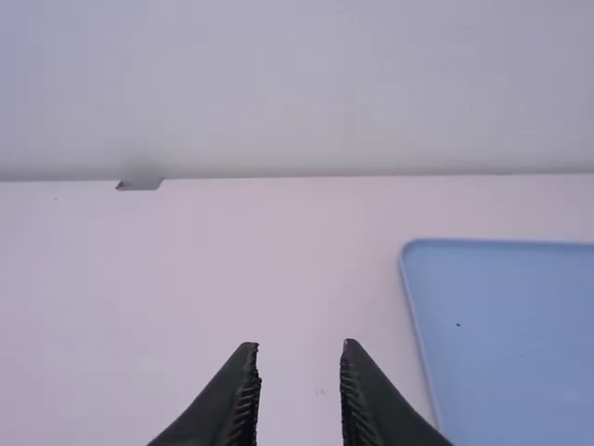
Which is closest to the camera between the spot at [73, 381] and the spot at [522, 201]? the spot at [73, 381]
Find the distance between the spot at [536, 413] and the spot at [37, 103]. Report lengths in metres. roughly 0.694 m
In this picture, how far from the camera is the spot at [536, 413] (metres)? roughly 0.278 m
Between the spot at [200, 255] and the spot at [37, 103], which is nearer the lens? the spot at [200, 255]
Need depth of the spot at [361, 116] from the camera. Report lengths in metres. roughly 0.541 m
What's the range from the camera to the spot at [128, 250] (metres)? roughly 0.437 m
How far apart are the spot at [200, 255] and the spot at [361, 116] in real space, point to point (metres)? roughly 0.309 m
